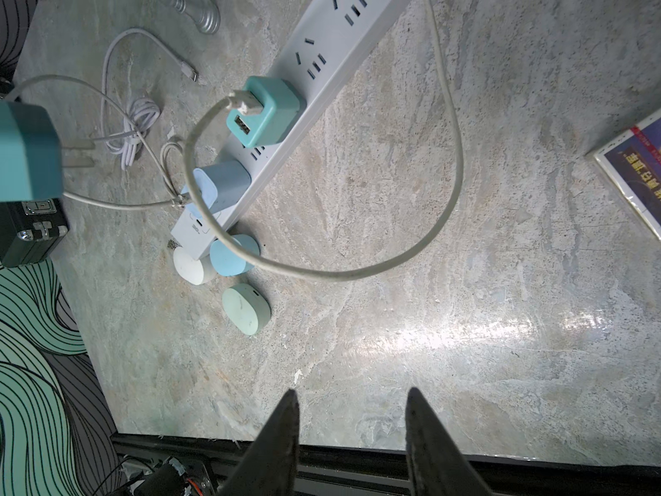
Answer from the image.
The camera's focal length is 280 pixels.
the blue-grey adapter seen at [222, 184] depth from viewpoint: 25.3 centimeters.
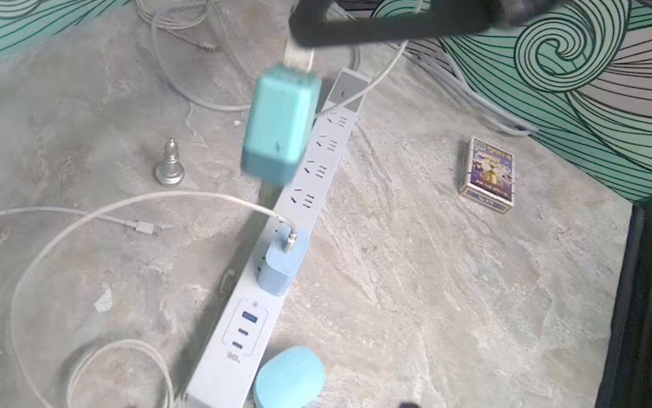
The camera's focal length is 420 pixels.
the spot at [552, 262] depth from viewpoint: 53.8 centimeters.
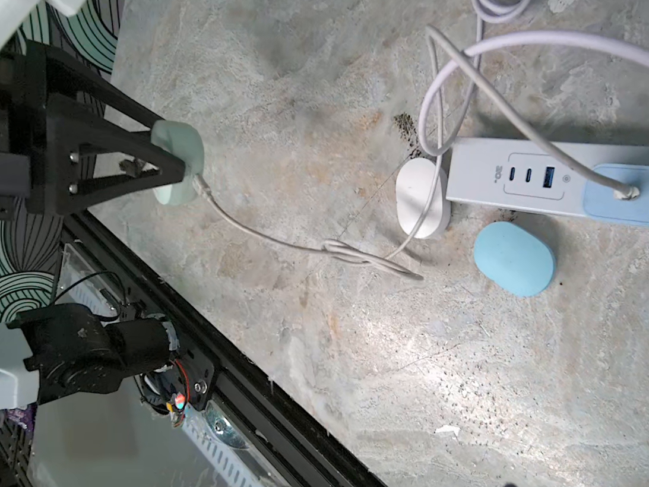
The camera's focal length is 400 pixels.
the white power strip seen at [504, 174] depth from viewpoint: 26.3 centimeters.
